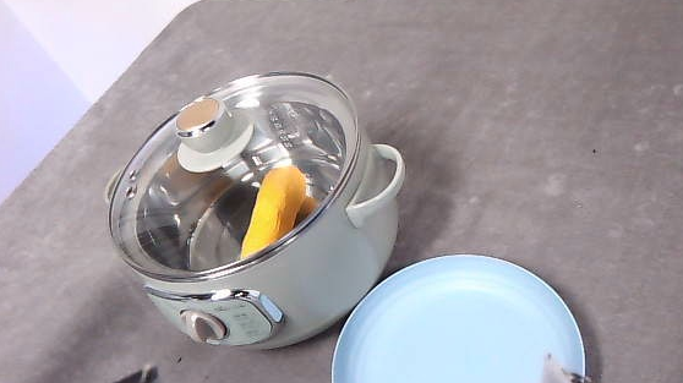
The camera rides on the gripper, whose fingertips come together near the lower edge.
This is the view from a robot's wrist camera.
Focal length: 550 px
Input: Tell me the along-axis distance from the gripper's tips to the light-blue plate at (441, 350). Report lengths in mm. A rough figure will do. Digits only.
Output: 294
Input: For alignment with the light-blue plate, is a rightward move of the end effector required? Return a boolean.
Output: True
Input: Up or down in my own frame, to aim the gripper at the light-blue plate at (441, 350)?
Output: down
